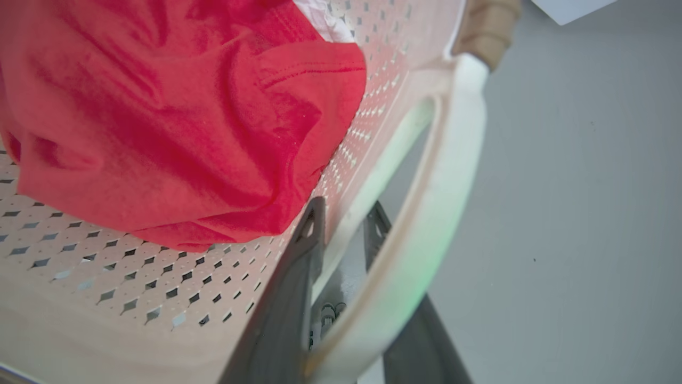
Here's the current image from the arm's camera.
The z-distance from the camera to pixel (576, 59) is 41.4 cm.
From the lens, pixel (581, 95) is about 42.3 cm away.
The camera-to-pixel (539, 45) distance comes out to 40.8 cm.
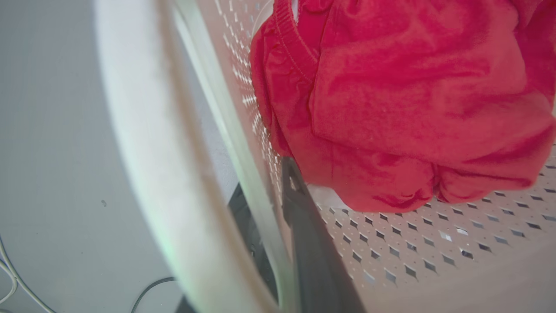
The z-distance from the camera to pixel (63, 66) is 38.9 cm.
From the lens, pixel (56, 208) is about 38.2 cm away.
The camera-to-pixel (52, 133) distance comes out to 39.5 cm.
